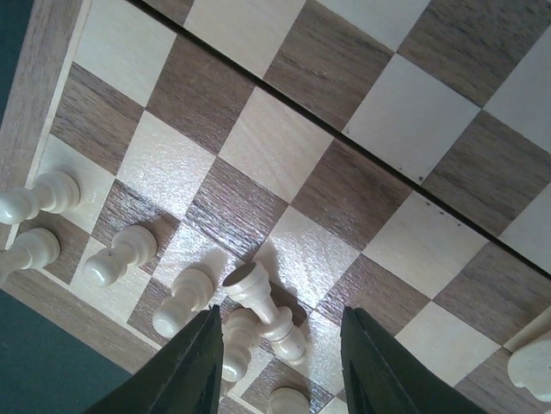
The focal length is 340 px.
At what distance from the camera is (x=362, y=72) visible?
0.102 meters

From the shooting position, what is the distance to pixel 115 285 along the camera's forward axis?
0.475 feet

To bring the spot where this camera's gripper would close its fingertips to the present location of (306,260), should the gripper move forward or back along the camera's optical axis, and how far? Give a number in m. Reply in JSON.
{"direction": "forward", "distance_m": 0.029}

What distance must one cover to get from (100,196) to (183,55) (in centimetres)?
6.4

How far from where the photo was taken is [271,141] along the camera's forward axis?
113 mm

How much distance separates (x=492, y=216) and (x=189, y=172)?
10.3 centimetres

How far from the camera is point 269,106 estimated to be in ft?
0.361

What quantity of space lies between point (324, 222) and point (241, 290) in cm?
3.7

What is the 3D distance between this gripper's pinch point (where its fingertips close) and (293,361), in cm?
4.1

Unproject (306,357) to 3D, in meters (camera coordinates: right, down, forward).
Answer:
(0.014, 0.061, 0.137)

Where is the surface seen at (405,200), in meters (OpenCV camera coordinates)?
(0.044, -0.002, 0.111)

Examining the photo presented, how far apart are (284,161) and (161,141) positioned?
4.5 cm

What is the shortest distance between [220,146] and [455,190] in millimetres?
79

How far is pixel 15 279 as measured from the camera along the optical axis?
0.508 feet

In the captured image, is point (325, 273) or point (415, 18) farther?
point (325, 273)

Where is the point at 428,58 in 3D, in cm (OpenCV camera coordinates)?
(4.6, -4.4, 9.8)

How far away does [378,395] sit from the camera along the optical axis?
6.5cm

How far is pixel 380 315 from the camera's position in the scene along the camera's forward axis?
12.5 cm

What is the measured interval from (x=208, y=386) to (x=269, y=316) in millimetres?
42

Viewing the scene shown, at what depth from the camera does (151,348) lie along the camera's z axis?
15.2 cm

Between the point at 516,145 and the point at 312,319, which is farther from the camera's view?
the point at 312,319

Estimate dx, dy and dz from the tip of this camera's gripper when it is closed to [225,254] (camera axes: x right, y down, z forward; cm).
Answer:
(-2.0, -1.5, 3.4)

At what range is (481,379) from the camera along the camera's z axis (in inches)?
4.92

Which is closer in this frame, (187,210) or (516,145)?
(516,145)

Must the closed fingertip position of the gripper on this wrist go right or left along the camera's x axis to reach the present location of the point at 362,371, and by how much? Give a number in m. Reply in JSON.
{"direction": "right", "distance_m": 0.018}
